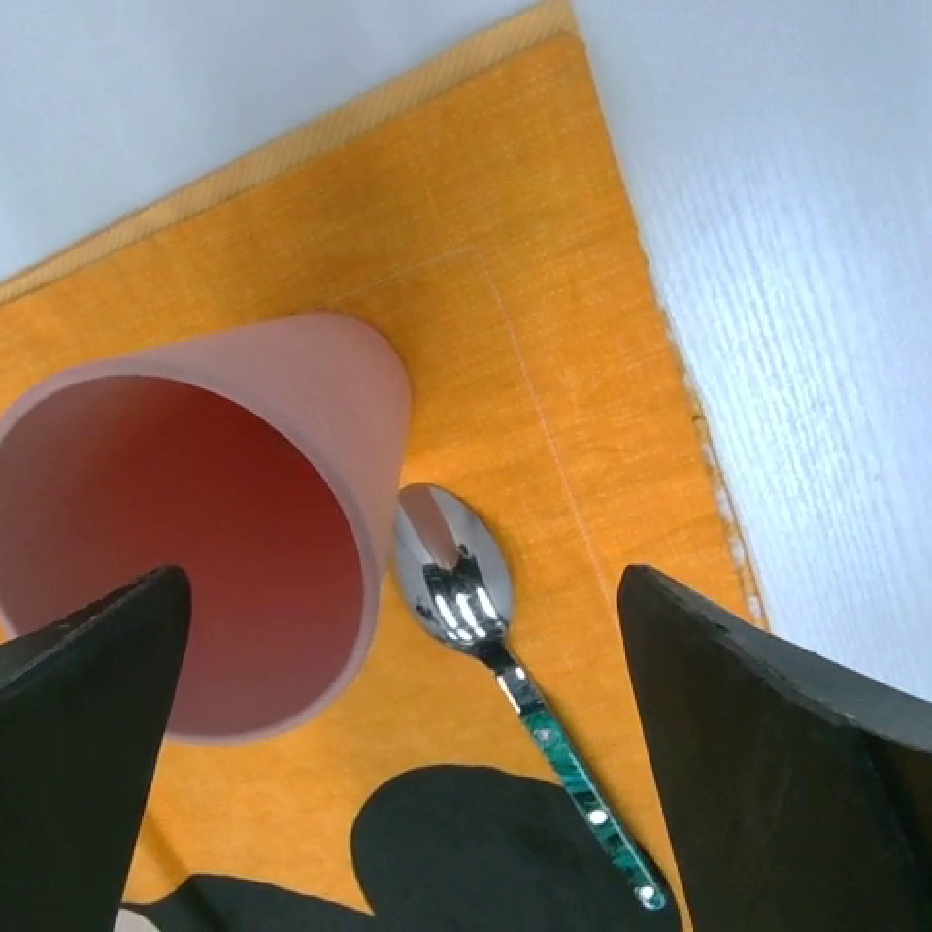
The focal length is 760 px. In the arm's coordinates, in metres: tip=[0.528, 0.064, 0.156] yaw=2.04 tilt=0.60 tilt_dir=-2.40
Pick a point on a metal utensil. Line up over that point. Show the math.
Metal utensil: at (449, 562)
Going straight down, the gripper lands at: (402, 575)
Gap right in the picture ≈ -0.006 m (as if seen from straight overhead; perspective puts the point's pixel right of the landing spot)
Gap up in the picture ≈ -0.049 m
Picture right, in the arm's axes = (cos(yaw), sin(yaw)) = (cos(2.04), sin(2.04)) = (-0.452, 0.892)
Picture up, in the arm's axes = (-sin(yaw), cos(yaw)) = (-0.892, -0.452)
Move = gap right × picture right + gap up × picture up = -0.006 × (-0.452, 0.892) + (-0.049) × (-0.892, -0.452) = (0.046, 0.017) m
Goal = tip + move = (0.528, 0.064) + (0.046, 0.017) = (0.574, 0.081) m
Length of the move = √(0.046² + 0.017²) = 0.049 m
Lined up to begin with (within 0.02 m)? 0.049 ≥ 0.02, so no
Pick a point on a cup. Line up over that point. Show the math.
Cup: at (233, 457)
Going straight down, the gripper lands at: (402, 575)
Gap right in the picture ≈ -0.072 m
Gap up in the picture ≈ -0.005 m (as if seen from straight overhead; perspective puts the point's pixel above the landing spot)
Picture right, in the arm's axes = (cos(yaw), sin(yaw)) = (cos(2.04), sin(2.04)) = (-0.452, 0.892)
Picture up, in the arm's axes = (-sin(yaw), cos(yaw)) = (-0.892, -0.452)
Move = gap right × picture right + gap up × picture up = -0.072 × (-0.452, 0.892) + (-0.005) × (-0.892, -0.452) = (0.037, -0.062) m
Goal = tip + move = (0.528, 0.064) + (0.037, -0.062) = (0.565, 0.002) m
Length of the move = √(0.037² + (-0.062)²) = 0.072 m
Lined up to begin with (within 0.02 m)? 0.072 ≥ 0.02, so no
